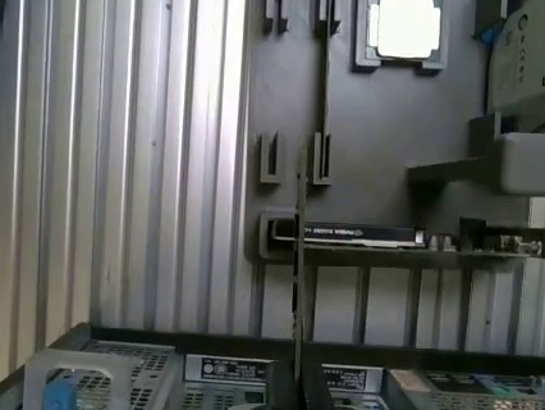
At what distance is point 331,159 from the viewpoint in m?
0.369

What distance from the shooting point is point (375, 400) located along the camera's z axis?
0.349m

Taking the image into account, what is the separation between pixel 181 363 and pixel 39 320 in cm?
11.2

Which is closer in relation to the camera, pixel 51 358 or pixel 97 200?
pixel 51 358

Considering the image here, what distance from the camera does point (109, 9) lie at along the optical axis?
0.367 meters

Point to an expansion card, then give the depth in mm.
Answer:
[445, 245], 303 mm

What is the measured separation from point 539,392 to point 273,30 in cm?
31.0

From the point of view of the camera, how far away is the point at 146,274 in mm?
366

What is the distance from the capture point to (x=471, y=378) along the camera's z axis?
35.6 cm

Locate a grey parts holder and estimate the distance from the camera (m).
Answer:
(380, 135), 0.372 m

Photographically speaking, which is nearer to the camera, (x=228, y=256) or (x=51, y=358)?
(x=51, y=358)

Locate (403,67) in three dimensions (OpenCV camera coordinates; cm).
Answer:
(9.4, -9.9, 37.2)

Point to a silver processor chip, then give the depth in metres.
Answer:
[403, 26], 0.358 metres

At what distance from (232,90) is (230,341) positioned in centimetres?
18.2

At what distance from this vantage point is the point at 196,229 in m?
0.369

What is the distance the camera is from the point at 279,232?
1.043 feet

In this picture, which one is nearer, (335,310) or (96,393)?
(96,393)

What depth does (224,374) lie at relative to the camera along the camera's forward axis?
14.01 inches

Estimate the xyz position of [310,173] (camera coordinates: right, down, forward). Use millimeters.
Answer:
(27, -22, 362)

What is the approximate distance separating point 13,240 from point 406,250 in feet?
0.901
